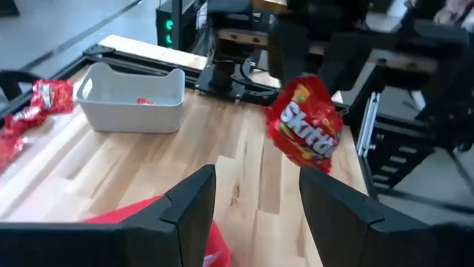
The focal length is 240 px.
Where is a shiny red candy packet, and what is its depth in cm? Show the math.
Location: (305, 124)
Opposite edges: (279, 95), (335, 146)
Size in the image = √((335 - 279)² + (146 - 95)²) = 76 px
Real size ≈ 4.7 cm
Depth = focal length · real size / size in the image = 240 · 4.7 / 76 = 14.8 cm
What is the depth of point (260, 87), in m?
0.659
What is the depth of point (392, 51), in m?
0.170
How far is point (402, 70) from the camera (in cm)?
18.7
